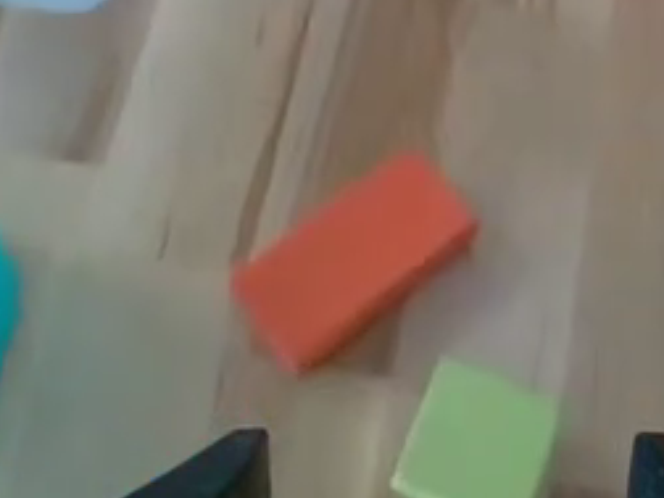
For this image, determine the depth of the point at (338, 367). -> 223 mm.
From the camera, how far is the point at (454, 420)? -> 187 mm.
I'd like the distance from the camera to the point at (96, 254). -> 239 mm.
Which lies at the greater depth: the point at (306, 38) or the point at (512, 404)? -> The point at (306, 38).
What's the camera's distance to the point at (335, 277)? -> 216 mm.
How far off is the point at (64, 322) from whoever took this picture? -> 232 mm.
